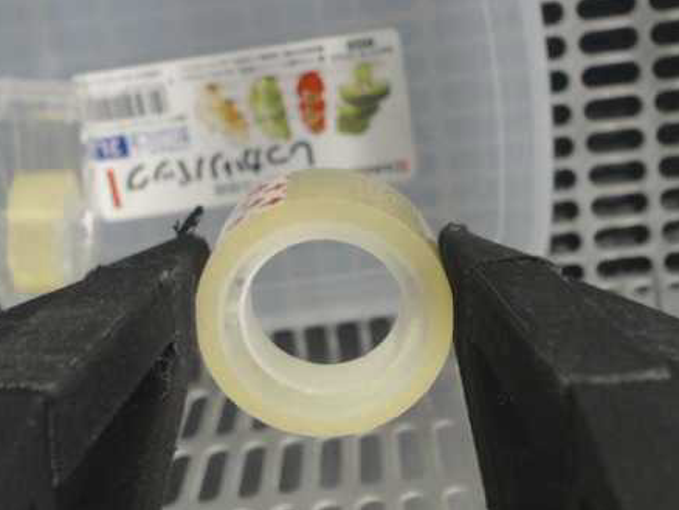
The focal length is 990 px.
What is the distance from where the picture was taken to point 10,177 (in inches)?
13.45

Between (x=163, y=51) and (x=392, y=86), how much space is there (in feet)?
0.263

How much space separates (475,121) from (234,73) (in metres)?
0.085

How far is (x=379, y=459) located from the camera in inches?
14.31

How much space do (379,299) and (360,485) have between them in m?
0.067

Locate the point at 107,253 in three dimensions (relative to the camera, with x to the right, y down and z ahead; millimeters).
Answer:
(-84, -1, 357)

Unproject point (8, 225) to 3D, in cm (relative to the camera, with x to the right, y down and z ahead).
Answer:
(-11.1, -1.0, 33.0)

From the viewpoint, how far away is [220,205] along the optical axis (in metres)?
0.352

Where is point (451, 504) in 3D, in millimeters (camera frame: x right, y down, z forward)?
(38, 85, 339)

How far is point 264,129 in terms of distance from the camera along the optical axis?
1.126 feet

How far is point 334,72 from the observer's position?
0.336 meters

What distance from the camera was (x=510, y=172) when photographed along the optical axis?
34.7cm

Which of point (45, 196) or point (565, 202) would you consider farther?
point (565, 202)

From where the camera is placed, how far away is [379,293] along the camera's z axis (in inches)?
14.47

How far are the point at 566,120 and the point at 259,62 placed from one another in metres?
0.145

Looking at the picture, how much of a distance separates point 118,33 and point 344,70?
0.079 metres

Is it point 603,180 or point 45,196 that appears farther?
point 603,180

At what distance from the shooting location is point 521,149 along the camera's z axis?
1.128ft

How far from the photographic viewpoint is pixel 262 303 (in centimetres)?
36.7

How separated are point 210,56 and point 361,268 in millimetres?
94
